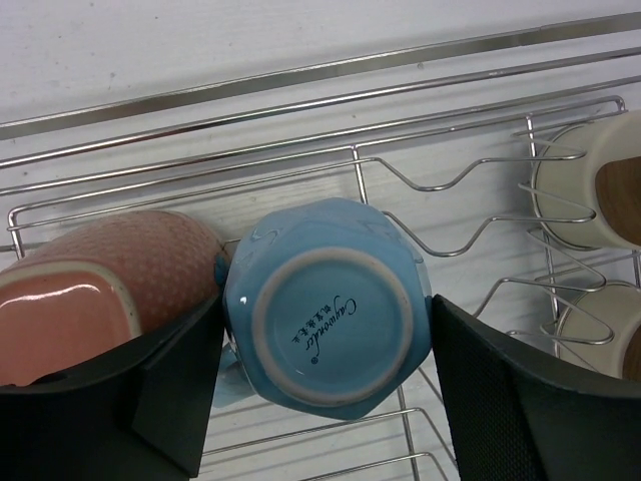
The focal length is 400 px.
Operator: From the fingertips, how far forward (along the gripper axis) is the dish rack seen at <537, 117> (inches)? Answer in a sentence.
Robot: Along the tool axis, the dish rack seen at <537, 117> sits beyond the tool tip by 5.9 in.
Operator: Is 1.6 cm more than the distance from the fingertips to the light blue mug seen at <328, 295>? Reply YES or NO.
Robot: NO.
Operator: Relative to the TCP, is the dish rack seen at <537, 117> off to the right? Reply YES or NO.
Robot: YES.
